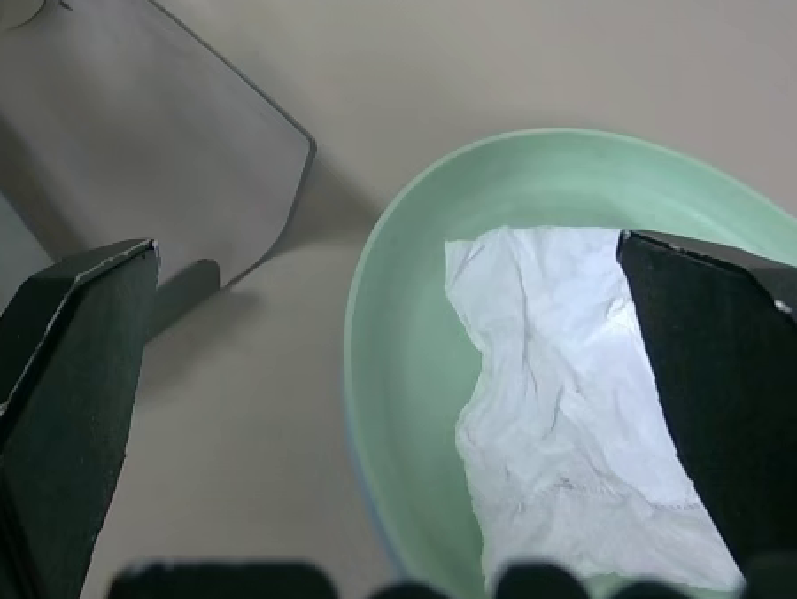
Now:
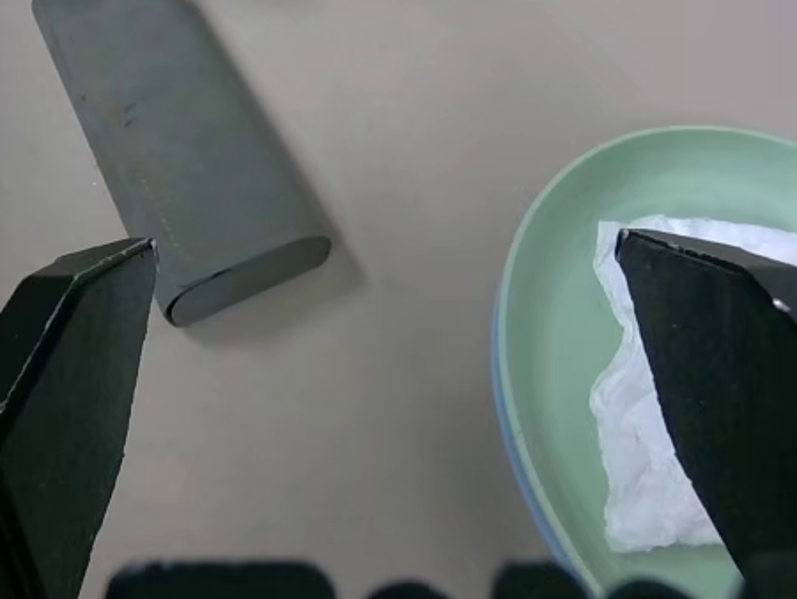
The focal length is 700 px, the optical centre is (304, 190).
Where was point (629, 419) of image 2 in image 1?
[497, 453]
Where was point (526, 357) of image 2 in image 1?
[383, 401]
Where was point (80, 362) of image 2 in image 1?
on the gripper
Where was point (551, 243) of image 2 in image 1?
[396, 273]
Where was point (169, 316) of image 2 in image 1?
out of view
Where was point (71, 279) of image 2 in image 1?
on the gripper
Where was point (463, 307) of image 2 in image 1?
[312, 356]
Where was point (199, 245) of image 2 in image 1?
hidden
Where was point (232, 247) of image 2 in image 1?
hidden
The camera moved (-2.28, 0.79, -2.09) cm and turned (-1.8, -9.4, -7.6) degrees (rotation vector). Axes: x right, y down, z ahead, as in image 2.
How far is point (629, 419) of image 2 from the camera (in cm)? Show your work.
Match in image 1: (497, 453)
Lens distortion: small
With the camera's turn undone = (497, 453) rotated by (1.8, 9.4, 7.6) degrees = (586, 474)
Shift in y = 474 - 419 = 55 px
Pixels from centre = 474 - 190 = 284 px
Depth = (focal length * move down - pixels from centre * move ahead) / shift = (700 * 0.79 - 284 * (-2.09)) / 55 = (553 - (-593.56)) / 55 = 1146.56 / 55 = 20.8 cm
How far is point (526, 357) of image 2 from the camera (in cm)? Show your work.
Match in image 1: (383, 401)
Lens distortion: small
With the camera's turn undone = (383, 401) rotated by (1.8, 9.4, 7.6) degrees = (473, 399)
Shift in x = 473 - 526 = -53 px
Pixels from centre = 473 - 304 = 169 px
Depth = (focal length * move right - pixels from centre * move ahead) / shift = (700 * (-2.28) - 169 * (-2.09)) / (-53) = (-1596 - (-353.21)) / (-53) = -1242.79 / (-53) = 23.4 cm
